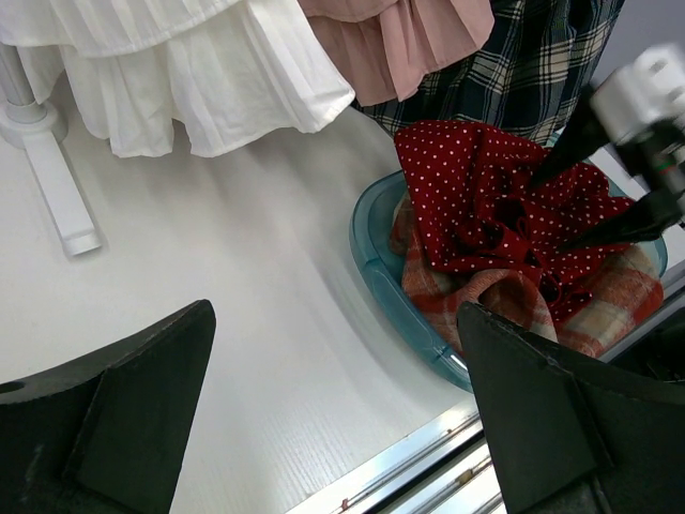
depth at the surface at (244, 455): 34.9 cm
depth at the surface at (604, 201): 42.6 cm
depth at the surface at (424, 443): 39.0 cm
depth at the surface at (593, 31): 42.9 cm
